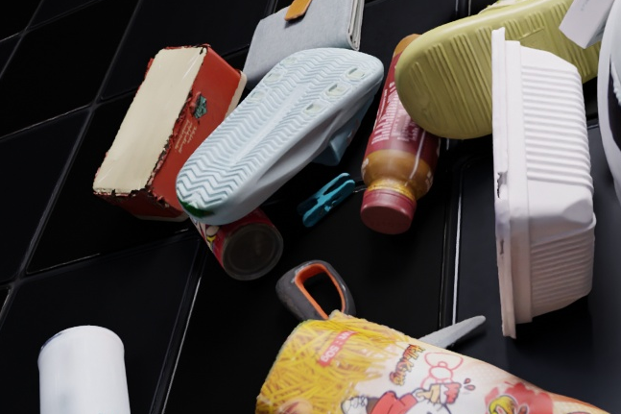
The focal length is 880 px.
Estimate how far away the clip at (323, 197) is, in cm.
74.1
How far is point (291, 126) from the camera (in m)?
0.727
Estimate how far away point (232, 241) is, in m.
0.735
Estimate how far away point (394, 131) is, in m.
0.681
